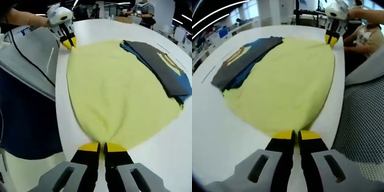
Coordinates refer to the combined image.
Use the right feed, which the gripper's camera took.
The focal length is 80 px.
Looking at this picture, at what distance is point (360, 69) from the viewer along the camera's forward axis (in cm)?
14.3

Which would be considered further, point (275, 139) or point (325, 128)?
point (325, 128)

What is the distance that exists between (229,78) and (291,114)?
226mm

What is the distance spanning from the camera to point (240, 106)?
165mm

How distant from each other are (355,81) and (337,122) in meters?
0.109

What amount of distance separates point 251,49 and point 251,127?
0.329 meters

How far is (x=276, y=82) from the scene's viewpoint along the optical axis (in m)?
0.186

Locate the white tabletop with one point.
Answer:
(200, 120)

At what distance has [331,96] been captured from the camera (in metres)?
0.156

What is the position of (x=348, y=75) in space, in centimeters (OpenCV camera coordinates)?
(16.7, -5.8, 18.7)

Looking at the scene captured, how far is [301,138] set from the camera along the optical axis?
0.306ft

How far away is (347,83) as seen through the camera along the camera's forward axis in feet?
0.584

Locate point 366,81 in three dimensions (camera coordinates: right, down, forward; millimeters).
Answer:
(156, -29, 113)

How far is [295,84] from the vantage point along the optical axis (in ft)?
0.580

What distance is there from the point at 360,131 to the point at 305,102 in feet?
0.362

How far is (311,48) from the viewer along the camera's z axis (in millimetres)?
254

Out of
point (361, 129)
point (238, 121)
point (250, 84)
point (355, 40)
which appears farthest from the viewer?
point (355, 40)

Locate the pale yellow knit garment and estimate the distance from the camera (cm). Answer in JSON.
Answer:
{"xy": [284, 83], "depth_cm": 18.1}

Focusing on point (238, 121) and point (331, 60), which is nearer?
point (238, 121)
